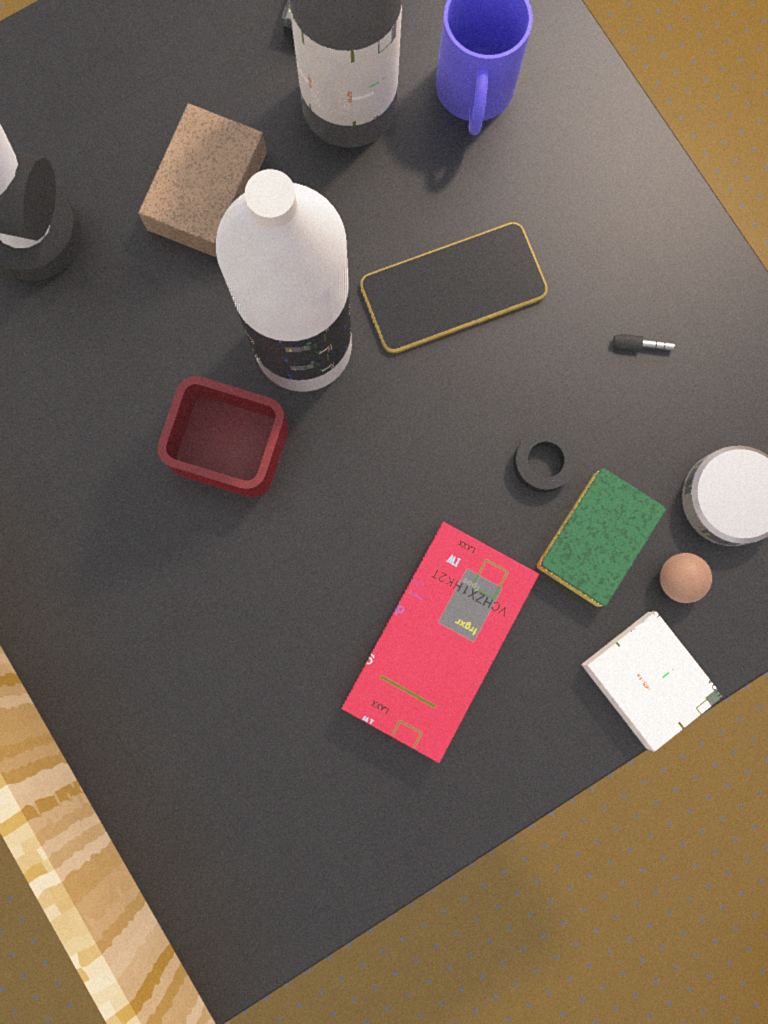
The box at (x=201, y=177) is how far from the camera (inches)? Number only. 34.9
need distance the bin at (x=223, y=436) to the surface at (x=54, y=384)
Give it in inches. Number only. 6.3
What's the camera depth reading for the bin at (x=223, y=436) (inches)? Number only. 35.3
does the phone at (x=453, y=287) exceed 66 inches in distance from the camera
Answer yes or no. no
Distance from camera to the surface at (x=687, y=813): does it exceed 30 inches? Answer yes or no. yes
How far is the surface at (x=63, y=292) from where the picture was taken (inches)? Number only. 35.9
